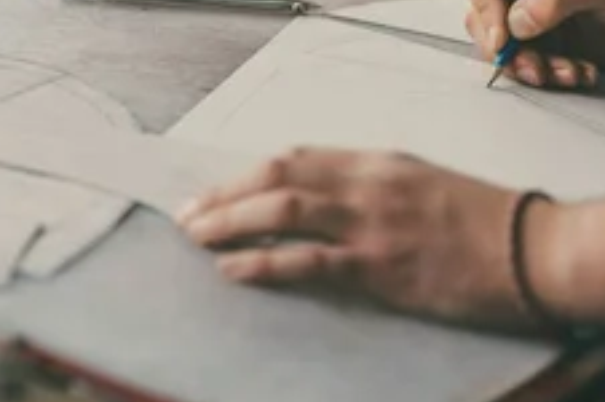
the metal tool on bench at (261, 6) vs the red-handled tool at (135, 400) nearer camera	The red-handled tool
lens-to-black beaded bracelet distance	1.37 meters
front-most of pixel (175, 341), the paper pattern piece at (448, 116)	Pixel (175, 341)
farther target (pixel (528, 9), pixel (432, 207))	Pixel (528, 9)
pixel (536, 242) distance to camera	1.37 meters
